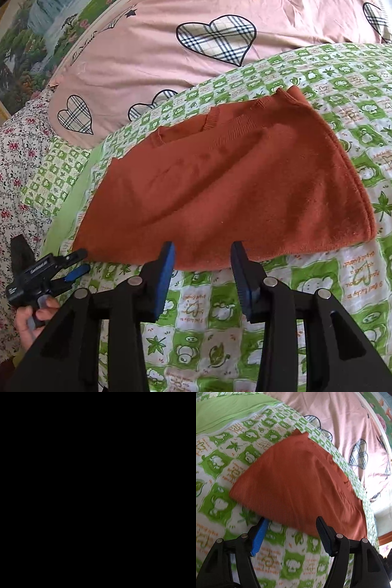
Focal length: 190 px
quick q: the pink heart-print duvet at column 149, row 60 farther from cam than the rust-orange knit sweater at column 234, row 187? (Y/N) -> Y.
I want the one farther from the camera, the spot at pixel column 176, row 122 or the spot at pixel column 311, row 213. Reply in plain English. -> The spot at pixel column 176, row 122 is the farther one.
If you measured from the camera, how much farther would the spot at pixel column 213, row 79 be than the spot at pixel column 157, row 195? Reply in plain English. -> Depth difference is 6.4 inches.
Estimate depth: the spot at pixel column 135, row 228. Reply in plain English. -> 9.9 inches from the camera.
